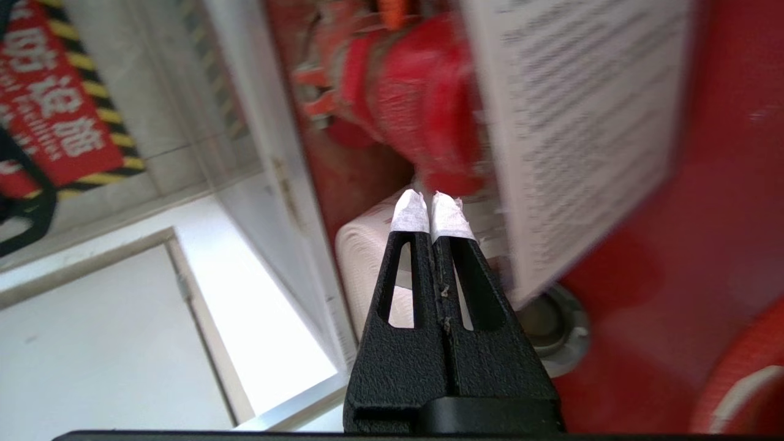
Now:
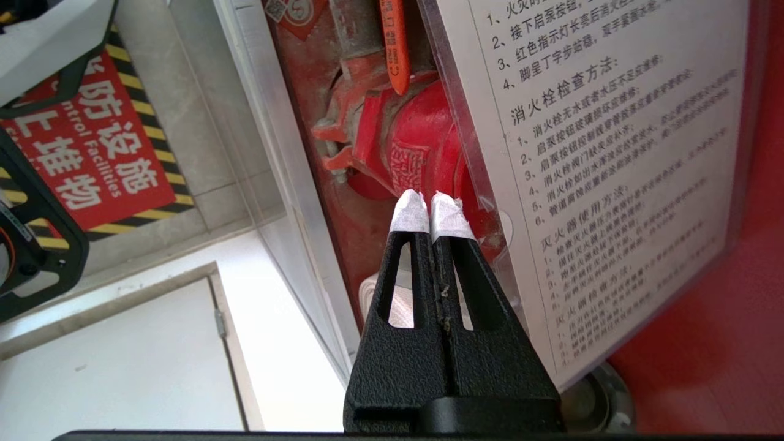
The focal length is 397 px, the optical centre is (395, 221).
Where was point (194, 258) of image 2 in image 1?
[148, 224]
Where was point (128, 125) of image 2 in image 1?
[65, 80]
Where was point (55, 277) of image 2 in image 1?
[25, 224]
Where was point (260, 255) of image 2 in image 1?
[220, 220]
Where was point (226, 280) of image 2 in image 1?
[186, 244]
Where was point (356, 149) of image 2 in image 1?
[341, 91]
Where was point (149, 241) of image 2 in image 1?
[96, 207]
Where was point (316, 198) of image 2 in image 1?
[296, 144]
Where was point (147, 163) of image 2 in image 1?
[89, 122]
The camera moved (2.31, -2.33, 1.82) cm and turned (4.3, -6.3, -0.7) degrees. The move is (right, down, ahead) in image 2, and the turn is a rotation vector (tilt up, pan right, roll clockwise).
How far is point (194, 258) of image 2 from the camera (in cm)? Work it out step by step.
Same point in image 1: (148, 224)
Lens distortion: small
With the camera's turn undone = (148, 224) rotated by (-4.3, 6.3, 0.7) degrees = (204, 250)
Disparity in x = 204 − 194 = 10 px
Pixels from centre = 204 − 395 = -191 px
Depth = (focal length × move right − pixels from centre × move ahead) / disparity = (397 × 2.31 − (-191) × 1.82) / 10 = (917.07 − (-347.62)) / 10 = 1264.69 / 10 = 126.5 cm
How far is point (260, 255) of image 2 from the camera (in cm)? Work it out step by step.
Same point in image 1: (220, 220)
Lens distortion: small
With the camera's turn undone = (220, 220) rotated by (-4.3, 6.3, 0.7) degrees = (269, 248)
Disparity in x = 269 − 260 = 9 px, too small to triangulate
Estimated depth ≈ 115.6 cm
